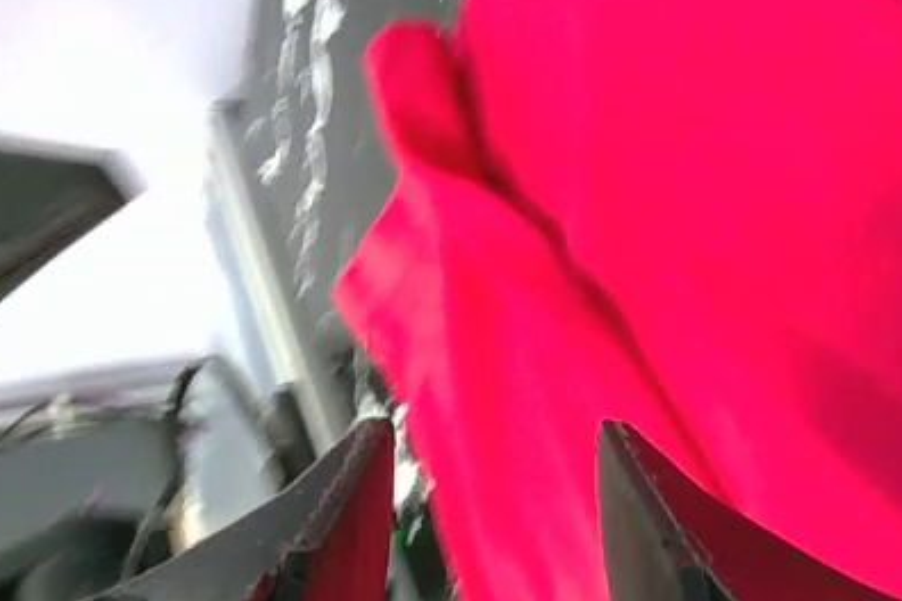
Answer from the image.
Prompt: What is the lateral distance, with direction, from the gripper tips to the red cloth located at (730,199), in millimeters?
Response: 45 mm right

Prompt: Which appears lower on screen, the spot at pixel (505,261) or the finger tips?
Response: The finger tips

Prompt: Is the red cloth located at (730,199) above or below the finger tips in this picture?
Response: Above

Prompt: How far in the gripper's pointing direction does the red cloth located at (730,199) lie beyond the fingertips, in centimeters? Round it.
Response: Approx. 4 cm

